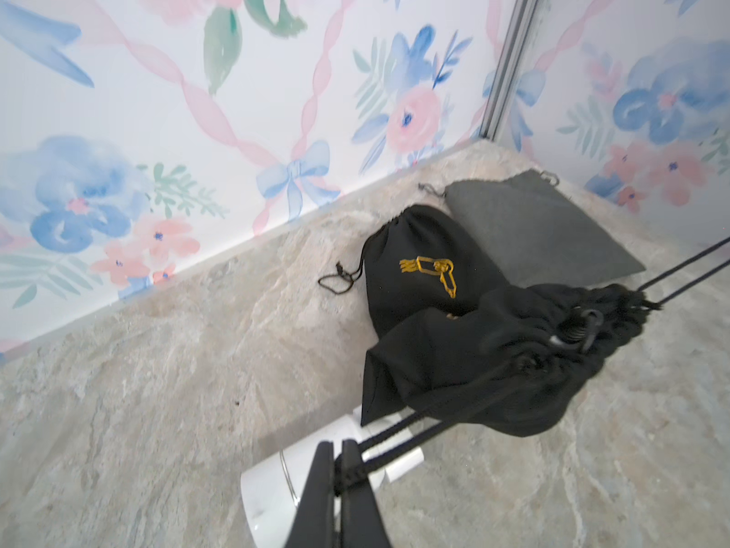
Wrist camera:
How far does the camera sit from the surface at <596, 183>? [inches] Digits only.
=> 26.1
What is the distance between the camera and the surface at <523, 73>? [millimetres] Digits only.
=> 689
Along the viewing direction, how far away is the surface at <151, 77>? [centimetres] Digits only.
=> 33.9
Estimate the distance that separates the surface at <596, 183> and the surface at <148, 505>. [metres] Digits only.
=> 0.862
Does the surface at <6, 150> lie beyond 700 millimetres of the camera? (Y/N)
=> N
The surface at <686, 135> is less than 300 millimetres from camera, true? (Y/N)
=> N
